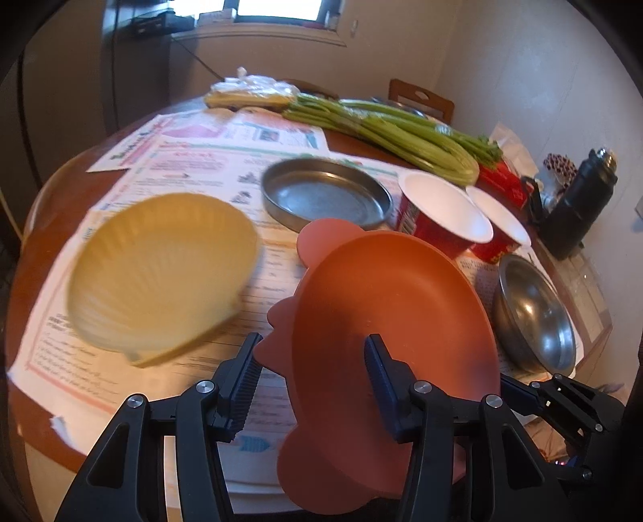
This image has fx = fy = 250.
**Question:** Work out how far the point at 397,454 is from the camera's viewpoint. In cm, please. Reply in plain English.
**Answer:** 10 centimeters, roughly.

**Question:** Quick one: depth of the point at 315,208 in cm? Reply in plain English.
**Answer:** Around 24 centimeters.

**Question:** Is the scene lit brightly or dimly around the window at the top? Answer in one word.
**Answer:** Brightly

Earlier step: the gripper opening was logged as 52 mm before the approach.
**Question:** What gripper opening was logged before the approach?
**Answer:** The logged gripper opening was 52 mm.

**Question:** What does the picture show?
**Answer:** Black gripper jaws are by an orange bowl-like dish over a round wooden table holding printed papers, a yellow shell-shaped dish, metal dishes, red and white cups, a black bottle and long green stalks.

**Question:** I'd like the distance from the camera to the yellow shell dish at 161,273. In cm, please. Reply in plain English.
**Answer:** The camera is 16 centimeters from the yellow shell dish at 161,273.

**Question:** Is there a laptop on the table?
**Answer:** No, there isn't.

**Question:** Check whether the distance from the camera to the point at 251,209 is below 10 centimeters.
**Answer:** no

